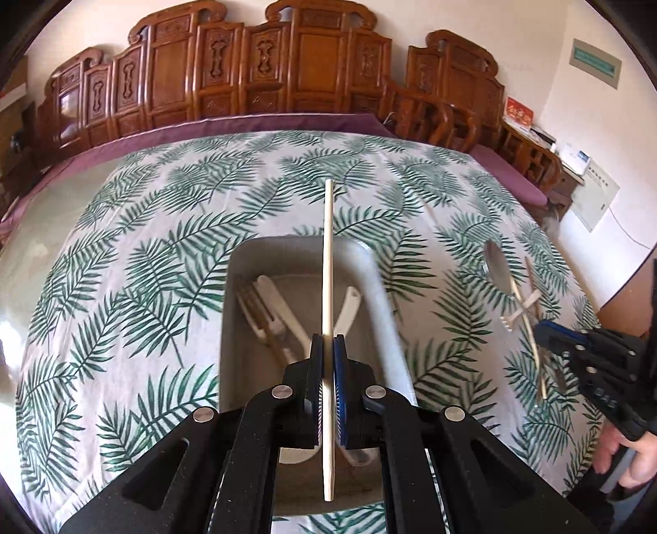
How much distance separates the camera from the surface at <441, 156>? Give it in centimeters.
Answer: 58
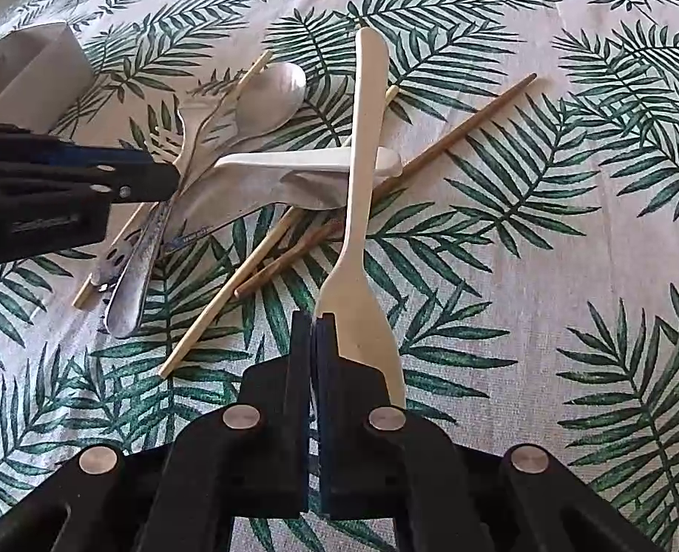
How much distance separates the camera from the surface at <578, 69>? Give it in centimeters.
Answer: 24
